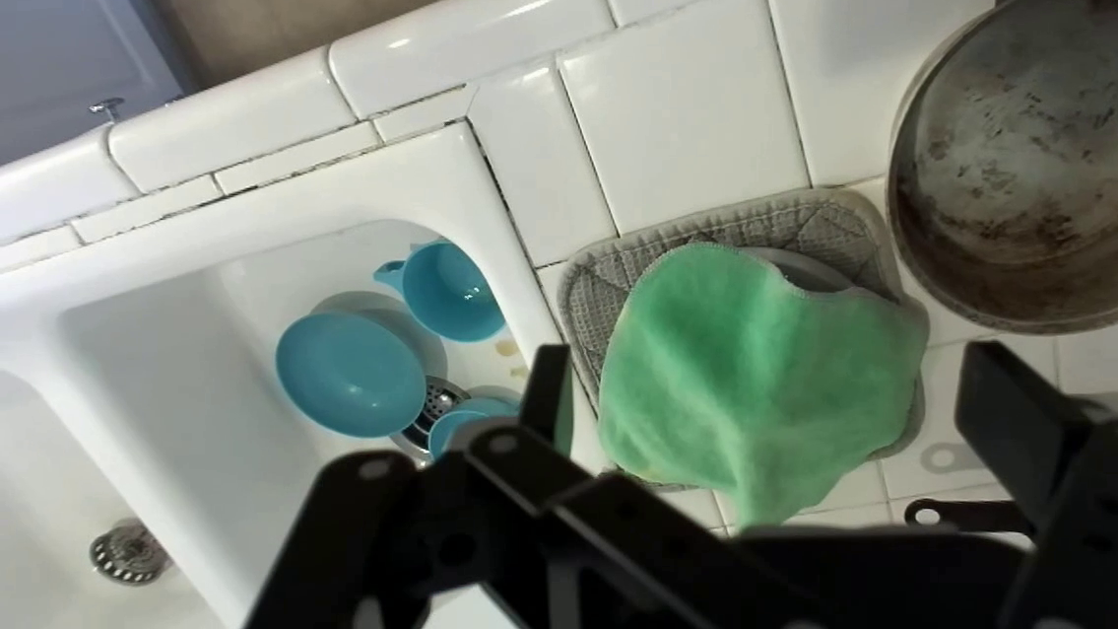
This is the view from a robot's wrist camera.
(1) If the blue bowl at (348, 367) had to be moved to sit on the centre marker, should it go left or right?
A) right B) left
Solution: A
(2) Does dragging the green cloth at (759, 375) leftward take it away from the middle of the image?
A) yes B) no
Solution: B
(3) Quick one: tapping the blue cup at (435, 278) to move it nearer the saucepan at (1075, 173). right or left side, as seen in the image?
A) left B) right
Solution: A
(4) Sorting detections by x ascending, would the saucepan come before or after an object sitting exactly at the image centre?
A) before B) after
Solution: B
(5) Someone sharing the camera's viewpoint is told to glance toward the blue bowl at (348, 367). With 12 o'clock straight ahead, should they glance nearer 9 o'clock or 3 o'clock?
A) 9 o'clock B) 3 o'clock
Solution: A
